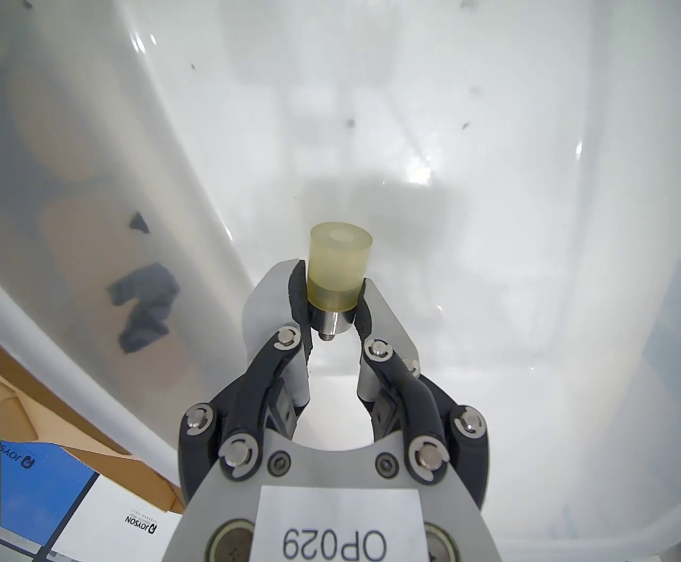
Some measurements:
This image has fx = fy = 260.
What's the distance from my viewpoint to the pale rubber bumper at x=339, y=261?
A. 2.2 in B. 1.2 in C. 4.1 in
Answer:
C
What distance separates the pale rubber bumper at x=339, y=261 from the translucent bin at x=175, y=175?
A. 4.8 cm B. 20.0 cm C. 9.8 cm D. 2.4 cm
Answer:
C
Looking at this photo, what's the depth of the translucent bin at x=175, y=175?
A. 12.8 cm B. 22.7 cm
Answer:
A
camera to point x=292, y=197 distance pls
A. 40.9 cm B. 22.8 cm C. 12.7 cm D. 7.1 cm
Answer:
C
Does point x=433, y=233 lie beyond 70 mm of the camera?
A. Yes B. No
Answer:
A
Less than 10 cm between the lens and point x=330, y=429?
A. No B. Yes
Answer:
A
